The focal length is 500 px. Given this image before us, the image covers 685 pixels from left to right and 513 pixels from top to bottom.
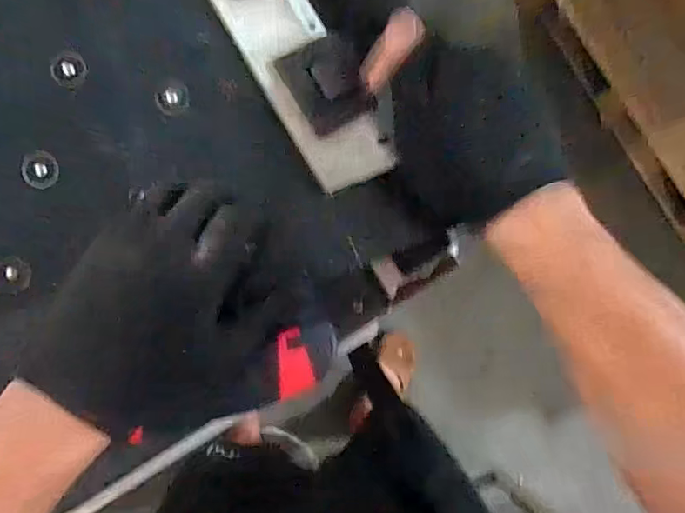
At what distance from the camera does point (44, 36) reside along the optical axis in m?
0.320

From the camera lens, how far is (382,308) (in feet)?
1.137

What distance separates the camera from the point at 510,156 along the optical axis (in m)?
1.781

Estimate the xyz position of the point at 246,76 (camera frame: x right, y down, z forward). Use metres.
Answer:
(-0.066, -0.123, 0.341)

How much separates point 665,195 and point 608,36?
1.551 ft

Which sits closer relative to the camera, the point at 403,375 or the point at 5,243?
the point at 5,243

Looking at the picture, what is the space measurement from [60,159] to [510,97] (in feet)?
5.405

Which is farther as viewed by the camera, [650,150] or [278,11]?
[650,150]

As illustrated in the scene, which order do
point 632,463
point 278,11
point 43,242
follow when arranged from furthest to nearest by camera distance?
point 278,11, point 43,242, point 632,463

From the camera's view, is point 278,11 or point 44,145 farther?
point 278,11

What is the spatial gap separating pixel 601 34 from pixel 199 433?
1.452 meters

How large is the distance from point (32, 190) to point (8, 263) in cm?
4.9

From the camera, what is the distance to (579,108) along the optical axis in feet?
5.207

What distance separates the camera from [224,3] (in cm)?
34.4

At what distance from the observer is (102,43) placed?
0.325 m

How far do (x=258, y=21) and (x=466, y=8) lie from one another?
1515 mm

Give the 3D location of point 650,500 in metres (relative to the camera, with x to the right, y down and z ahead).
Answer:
(0.161, 0.128, 0.273)

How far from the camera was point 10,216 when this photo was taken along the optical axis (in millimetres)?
313

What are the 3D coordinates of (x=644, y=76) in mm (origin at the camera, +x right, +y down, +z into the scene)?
(770, -459, 1329)

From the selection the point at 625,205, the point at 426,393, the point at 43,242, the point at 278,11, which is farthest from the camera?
the point at 625,205

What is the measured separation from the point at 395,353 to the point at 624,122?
0.904m

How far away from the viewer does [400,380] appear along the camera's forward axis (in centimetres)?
127.7

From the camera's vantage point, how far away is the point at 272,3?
1.151ft
